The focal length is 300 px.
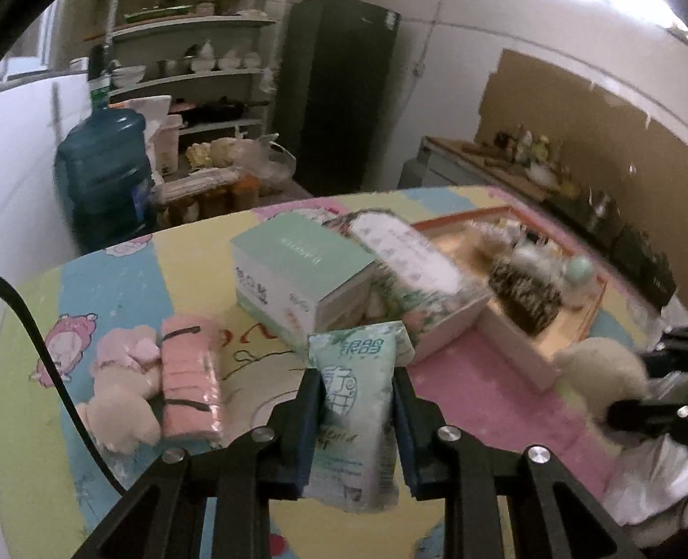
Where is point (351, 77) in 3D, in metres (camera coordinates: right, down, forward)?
(0.032, -1.277, 1.584)

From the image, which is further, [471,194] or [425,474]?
[471,194]

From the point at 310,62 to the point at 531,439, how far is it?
191.5cm

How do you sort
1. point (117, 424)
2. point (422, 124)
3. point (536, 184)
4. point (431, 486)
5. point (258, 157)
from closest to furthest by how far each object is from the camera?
point (431, 486) → point (117, 424) → point (258, 157) → point (536, 184) → point (422, 124)

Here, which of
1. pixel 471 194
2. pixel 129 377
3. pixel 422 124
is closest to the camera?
pixel 129 377

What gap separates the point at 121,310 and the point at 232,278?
0.11 meters

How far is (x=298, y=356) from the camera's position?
0.22 metres

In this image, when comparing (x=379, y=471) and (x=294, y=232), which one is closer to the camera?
(x=379, y=471)

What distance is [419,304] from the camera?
0.659 ft

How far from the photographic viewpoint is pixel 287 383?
0.654ft

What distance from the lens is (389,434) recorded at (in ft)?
0.31

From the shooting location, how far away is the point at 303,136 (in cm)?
171.9

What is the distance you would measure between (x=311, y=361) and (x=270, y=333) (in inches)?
4.60

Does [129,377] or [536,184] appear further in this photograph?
[536,184]

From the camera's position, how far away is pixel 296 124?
5.616ft

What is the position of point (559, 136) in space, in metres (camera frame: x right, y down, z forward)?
(1.066, -0.751, 1.101)

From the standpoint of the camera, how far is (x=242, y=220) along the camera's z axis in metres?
0.35

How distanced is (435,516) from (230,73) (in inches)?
76.07

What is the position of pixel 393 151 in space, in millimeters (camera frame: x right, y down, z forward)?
(356, -956, 2080)

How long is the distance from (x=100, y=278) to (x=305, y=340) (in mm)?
238

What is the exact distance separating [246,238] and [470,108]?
182.4 centimetres

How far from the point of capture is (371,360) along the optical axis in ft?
0.35

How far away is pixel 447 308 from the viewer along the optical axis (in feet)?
0.65
